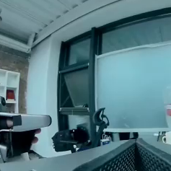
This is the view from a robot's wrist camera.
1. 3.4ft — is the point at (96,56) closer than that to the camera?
no
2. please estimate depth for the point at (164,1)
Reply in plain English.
Around 3.3ft.
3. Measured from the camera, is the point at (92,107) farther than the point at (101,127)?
yes
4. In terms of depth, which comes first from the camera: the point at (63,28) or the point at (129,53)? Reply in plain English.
The point at (129,53), by the look of it.
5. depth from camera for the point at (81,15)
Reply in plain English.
Around 6.0ft.
